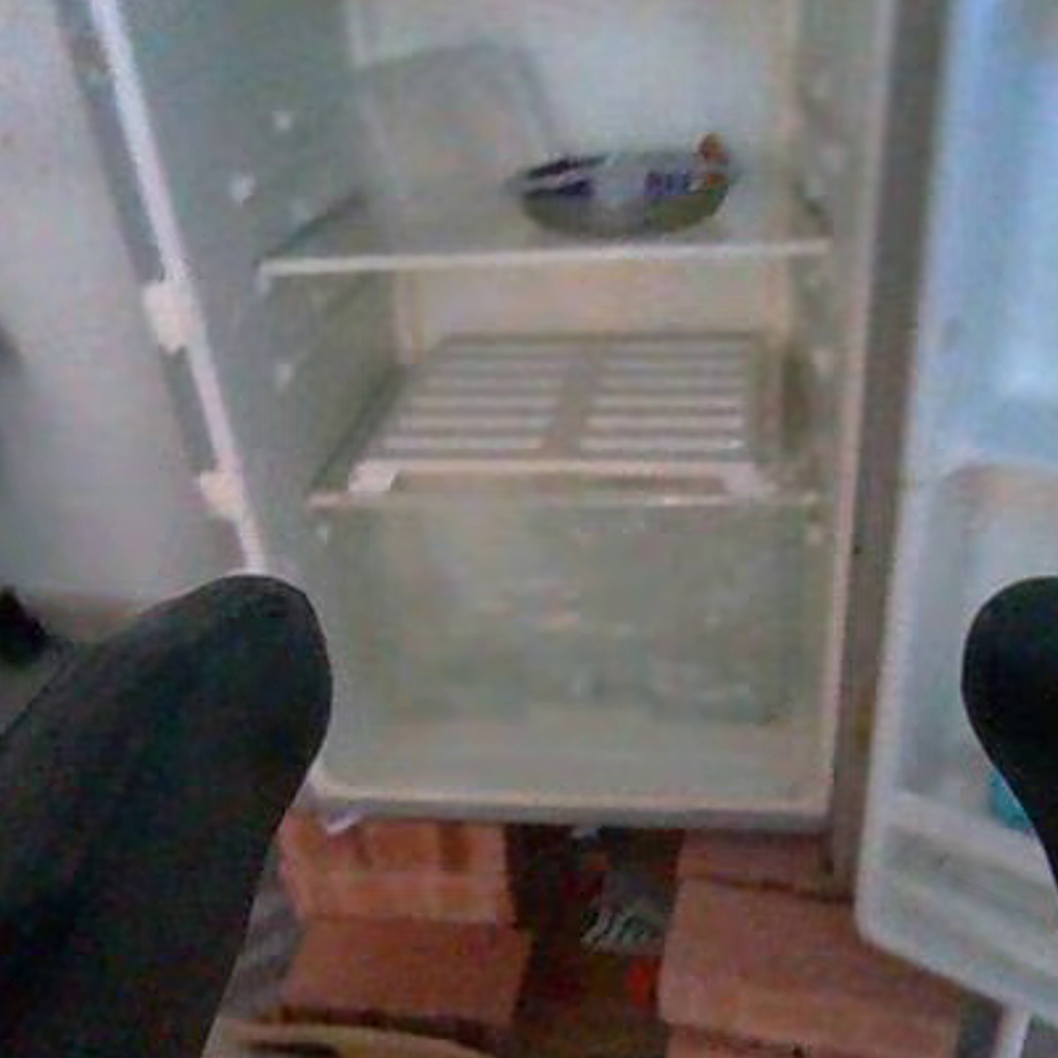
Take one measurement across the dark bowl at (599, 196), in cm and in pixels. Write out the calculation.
Real size ≈ 13.9 cm
Edge pixels: (524, 208), (733, 177)
Size in the image = √((733 - 524)² + (208 - 177)²) = 211 px
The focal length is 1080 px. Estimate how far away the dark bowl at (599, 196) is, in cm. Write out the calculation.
Distance = focal length · real size / size in the image = 1080 · 13.9 / 211 = 71.1 cm
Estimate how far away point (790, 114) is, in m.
0.818
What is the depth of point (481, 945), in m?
0.931
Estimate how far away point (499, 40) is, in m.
0.830
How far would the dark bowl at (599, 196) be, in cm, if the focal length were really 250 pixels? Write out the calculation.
Distance = focal length · real size / size in the image = 250 · 13.9 / 211 = 16.5 cm
